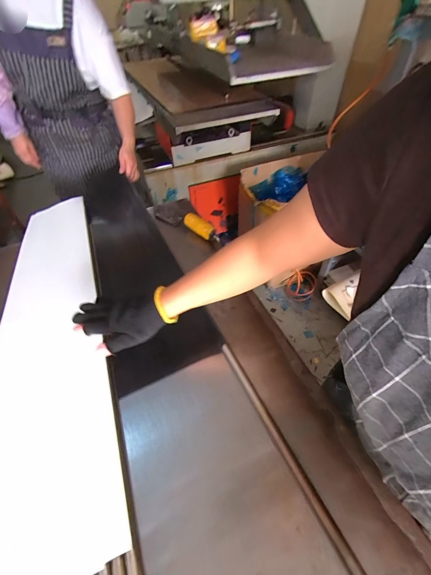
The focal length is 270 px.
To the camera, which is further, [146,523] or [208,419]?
[208,419]

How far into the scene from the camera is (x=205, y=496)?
0.371 metres

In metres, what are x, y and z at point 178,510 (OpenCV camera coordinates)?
(-0.050, 0.299, 0.360)

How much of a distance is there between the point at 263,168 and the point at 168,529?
1557 mm

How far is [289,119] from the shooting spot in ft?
6.867

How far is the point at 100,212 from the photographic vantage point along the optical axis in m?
0.928

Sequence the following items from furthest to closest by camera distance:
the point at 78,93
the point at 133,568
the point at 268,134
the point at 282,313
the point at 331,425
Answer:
the point at 268,134, the point at 282,313, the point at 78,93, the point at 331,425, the point at 133,568

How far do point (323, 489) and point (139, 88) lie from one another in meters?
2.242

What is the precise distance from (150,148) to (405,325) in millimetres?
2054

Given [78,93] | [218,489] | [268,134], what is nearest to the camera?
[218,489]

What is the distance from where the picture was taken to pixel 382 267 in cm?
22.5

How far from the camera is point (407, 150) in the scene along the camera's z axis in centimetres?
18.3

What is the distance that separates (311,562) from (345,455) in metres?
0.133

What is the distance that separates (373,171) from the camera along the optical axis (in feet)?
0.664

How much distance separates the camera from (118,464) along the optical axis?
1.271 feet

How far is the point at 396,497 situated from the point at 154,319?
0.416 m

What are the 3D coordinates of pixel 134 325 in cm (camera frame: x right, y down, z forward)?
(-13.1, 6.1, 43.4)

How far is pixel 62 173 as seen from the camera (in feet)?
4.341

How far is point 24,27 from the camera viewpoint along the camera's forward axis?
3.160ft

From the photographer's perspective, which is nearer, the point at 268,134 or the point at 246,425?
the point at 246,425

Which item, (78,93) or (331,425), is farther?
(78,93)

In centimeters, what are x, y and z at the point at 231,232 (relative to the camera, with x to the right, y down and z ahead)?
(11.4, -38.5, 187.3)

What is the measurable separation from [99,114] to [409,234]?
137.2 centimetres
